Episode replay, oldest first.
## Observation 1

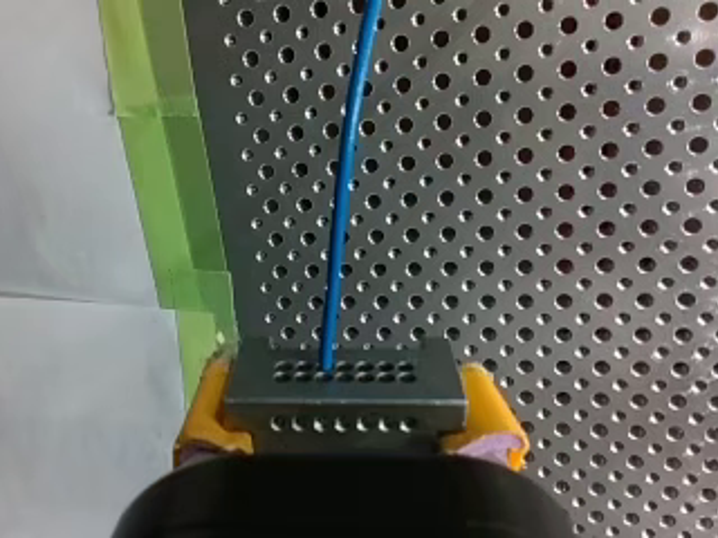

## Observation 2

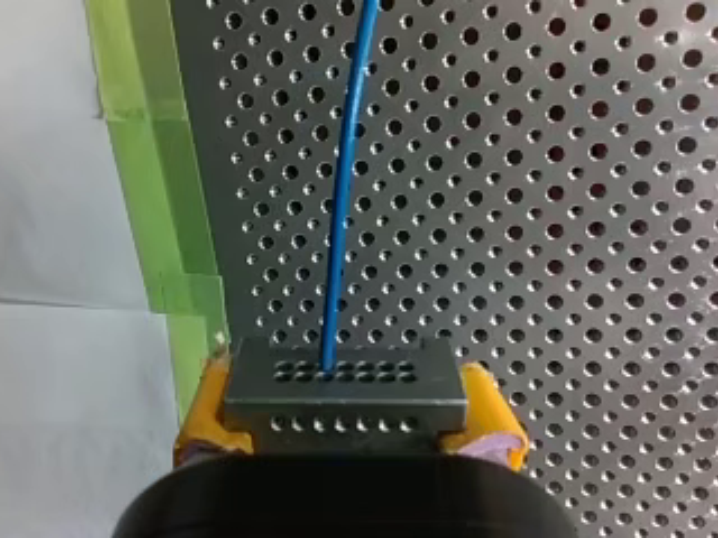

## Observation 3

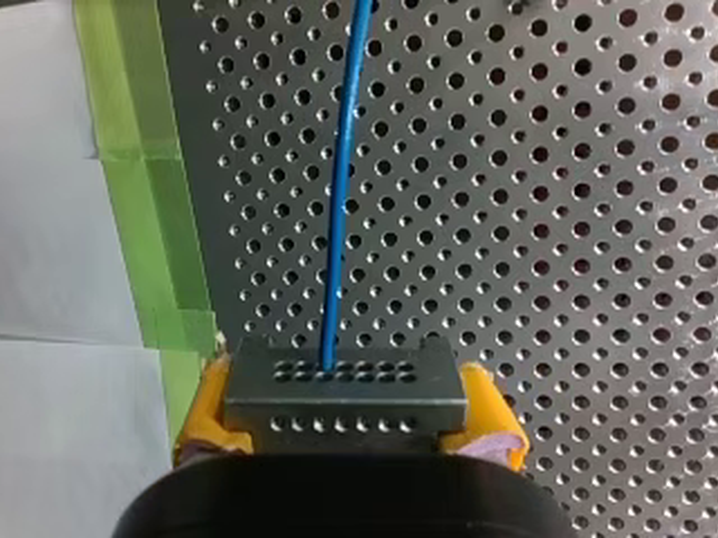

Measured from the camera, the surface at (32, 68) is 386 mm away.
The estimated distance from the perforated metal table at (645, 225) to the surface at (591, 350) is 74 mm.
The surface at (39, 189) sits 409 mm from the camera.
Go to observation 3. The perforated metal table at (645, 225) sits 351 mm from the camera.
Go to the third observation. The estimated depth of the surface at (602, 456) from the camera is 394 mm.
